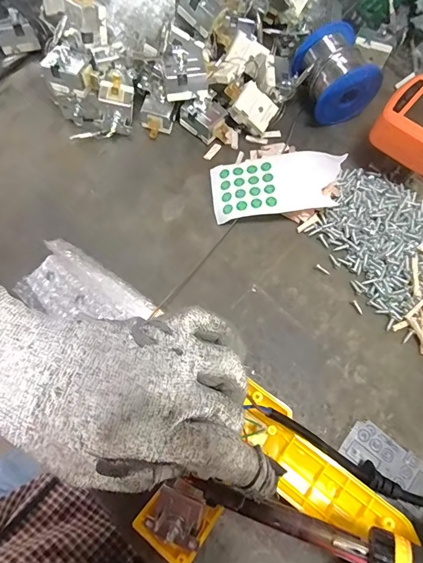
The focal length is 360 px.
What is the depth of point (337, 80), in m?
0.329
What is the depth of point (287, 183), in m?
0.322
